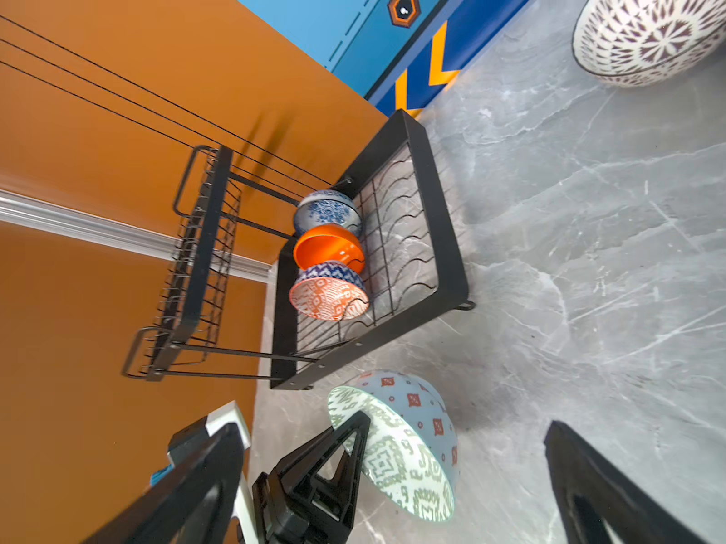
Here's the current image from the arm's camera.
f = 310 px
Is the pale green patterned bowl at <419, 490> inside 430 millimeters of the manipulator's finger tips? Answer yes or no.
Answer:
yes
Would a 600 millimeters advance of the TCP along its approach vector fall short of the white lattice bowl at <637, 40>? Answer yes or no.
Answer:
no
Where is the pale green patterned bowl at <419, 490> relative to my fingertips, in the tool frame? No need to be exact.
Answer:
right by 24 millimeters; down by 178 millimeters; forward by 82 millimeters
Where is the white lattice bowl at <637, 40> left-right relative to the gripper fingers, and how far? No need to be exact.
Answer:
right by 222 millimeters
